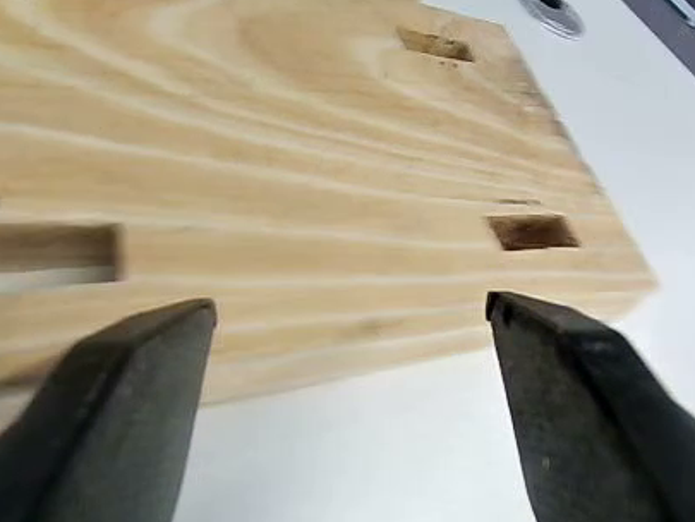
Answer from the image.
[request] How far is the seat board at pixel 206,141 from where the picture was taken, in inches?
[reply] 5.4
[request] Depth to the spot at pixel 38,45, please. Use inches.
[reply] 5.1
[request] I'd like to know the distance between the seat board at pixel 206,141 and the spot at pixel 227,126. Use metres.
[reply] 0.008
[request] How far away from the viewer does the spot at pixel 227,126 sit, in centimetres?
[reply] 14.2
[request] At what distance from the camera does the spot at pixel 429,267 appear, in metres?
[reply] 0.146
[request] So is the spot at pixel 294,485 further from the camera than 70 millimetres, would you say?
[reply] Yes
